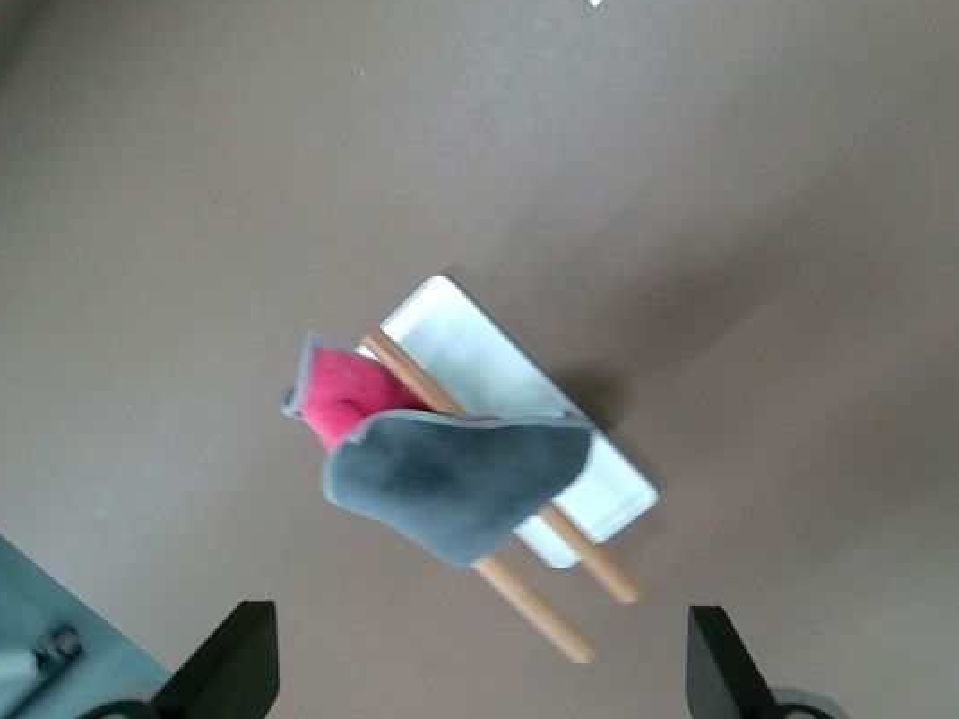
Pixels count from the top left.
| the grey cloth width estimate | 0.08 m |
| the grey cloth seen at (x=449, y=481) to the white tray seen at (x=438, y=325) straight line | 0.15 m |
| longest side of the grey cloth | 0.13 m |
